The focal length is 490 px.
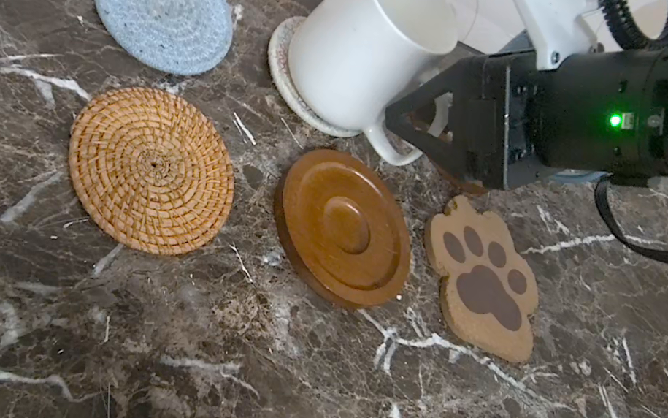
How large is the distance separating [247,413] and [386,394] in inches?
4.08

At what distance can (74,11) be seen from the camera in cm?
29.0

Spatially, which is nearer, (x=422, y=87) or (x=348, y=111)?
(x=422, y=87)

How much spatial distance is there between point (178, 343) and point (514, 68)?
221mm

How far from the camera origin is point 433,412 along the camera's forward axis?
1.166 ft

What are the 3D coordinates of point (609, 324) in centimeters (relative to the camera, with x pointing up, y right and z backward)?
(-9.8, 24.1, -53.5)

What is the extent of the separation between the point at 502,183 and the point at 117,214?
0.684 ft

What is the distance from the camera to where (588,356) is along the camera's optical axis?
49.2 cm

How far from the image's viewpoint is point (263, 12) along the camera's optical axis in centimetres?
40.9

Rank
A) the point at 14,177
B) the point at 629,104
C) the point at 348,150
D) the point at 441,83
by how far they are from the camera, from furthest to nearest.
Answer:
the point at 348,150 > the point at 441,83 > the point at 629,104 > the point at 14,177

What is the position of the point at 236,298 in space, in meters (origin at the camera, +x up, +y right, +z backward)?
(-0.050, -0.059, -0.290)

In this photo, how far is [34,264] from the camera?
22.0 cm

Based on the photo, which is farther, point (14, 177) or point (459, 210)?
point (459, 210)

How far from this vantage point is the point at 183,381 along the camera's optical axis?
0.820ft

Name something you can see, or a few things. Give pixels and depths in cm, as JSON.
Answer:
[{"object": "cream woven round coaster", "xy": [282, 67], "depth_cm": 38.6}, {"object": "plain white mug", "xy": [364, 60], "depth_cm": 34.2}]

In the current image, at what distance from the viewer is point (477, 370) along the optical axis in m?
0.398

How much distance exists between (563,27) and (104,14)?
266 millimetres

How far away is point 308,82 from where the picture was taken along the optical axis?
0.368 m
